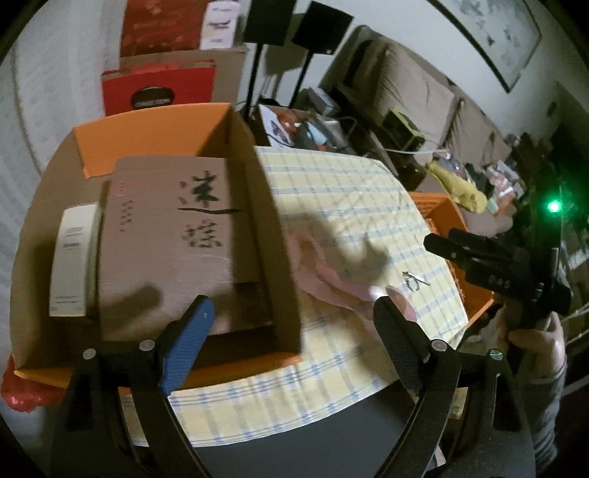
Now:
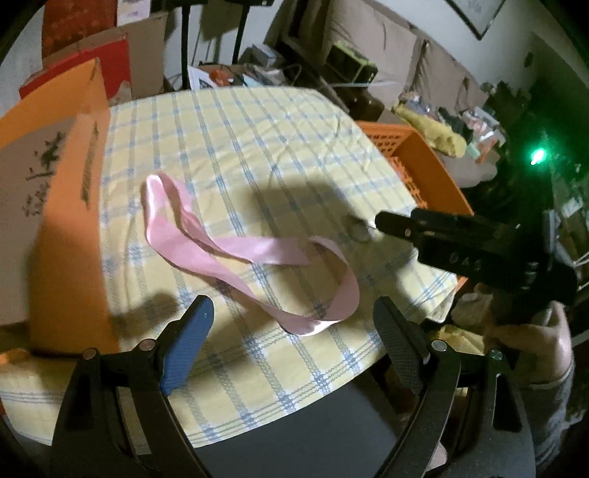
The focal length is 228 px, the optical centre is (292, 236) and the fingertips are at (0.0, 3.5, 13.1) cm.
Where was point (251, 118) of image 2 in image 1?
[344, 188]
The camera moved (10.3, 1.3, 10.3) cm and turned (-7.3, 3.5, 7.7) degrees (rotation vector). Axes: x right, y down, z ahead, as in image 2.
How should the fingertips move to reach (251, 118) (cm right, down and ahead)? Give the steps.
In image 1: (344, 188)
Lens distortion: too large to triangulate
Depth ≈ 26.1 cm
Right of the camera ≈ -5.3 cm
Down from the camera ≈ -15.3 cm
From the fingertips = (right, down, depth) - fingertips = (-5.3, -15.3, 26.1) - (0.0, 3.5, 13.1) = (-5.3, -18.8, 13.0) cm
Between the fingers? no
